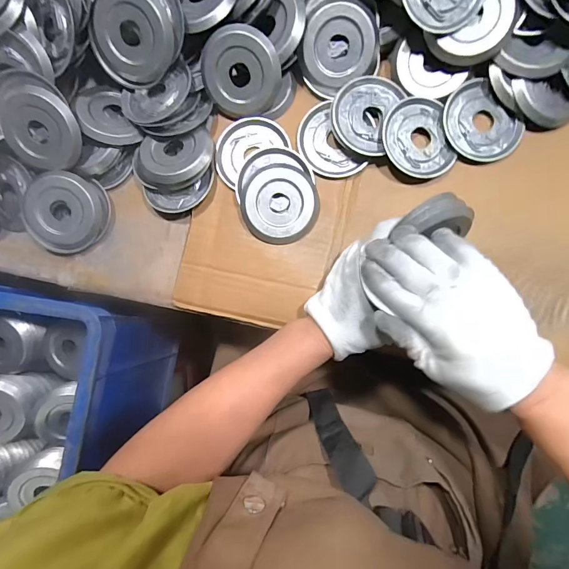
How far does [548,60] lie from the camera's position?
359mm

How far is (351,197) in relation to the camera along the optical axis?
1.319 ft

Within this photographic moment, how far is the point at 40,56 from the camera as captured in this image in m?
0.374

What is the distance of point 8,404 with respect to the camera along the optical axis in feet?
1.432

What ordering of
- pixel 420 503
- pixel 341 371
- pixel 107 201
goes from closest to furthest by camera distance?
pixel 420 503
pixel 107 201
pixel 341 371

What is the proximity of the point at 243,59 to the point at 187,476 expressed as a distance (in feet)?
1.335

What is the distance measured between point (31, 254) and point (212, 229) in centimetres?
23.2

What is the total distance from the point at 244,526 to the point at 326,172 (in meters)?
0.336

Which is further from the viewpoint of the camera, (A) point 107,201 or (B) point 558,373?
(A) point 107,201

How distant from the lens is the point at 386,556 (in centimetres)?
20.0

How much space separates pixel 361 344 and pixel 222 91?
0.308m

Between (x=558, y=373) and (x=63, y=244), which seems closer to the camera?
(x=558, y=373)

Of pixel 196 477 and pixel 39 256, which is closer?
pixel 196 477

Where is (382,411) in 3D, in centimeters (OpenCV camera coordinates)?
(13.4, 17.4, 48.7)

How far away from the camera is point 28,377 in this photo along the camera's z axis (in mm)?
481

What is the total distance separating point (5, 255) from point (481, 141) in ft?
1.876

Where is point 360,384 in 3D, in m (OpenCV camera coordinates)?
(0.106, 0.140, 0.495)

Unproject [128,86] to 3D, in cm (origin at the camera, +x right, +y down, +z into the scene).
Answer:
(-18.0, -22.9, 41.1)

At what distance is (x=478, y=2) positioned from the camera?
35.1 centimetres

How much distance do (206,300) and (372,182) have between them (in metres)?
0.229

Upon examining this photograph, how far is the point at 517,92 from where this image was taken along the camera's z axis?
1.205 feet

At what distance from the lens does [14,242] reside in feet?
1.451

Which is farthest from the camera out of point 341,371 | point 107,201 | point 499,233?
point 341,371
